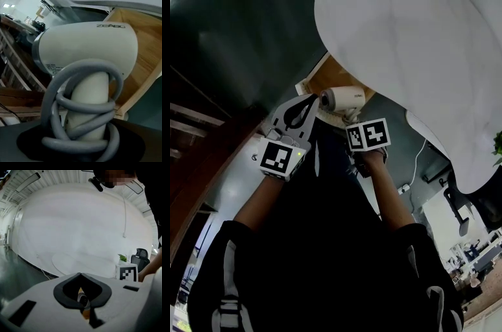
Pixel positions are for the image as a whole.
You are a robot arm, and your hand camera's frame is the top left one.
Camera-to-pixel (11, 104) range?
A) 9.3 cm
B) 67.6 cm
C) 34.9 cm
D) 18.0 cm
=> C
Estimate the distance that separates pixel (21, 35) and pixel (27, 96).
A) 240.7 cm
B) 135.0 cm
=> B
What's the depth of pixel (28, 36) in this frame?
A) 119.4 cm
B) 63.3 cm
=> A
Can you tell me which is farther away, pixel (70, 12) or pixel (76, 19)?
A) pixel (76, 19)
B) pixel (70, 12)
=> B
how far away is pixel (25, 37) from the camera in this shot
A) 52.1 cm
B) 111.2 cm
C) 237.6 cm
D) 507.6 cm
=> B
